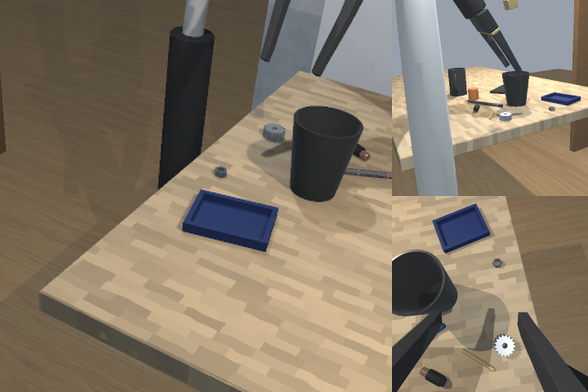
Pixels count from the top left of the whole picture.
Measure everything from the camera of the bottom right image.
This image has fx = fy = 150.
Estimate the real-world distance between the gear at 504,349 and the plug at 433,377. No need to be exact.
121 mm

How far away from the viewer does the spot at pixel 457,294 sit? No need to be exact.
288 mm

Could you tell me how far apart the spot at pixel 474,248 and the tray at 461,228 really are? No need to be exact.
58 mm

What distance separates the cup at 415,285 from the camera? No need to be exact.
260 mm

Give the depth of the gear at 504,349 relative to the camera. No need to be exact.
252 mm

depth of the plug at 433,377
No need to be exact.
252 mm

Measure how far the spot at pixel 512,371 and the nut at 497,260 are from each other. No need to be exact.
198 mm

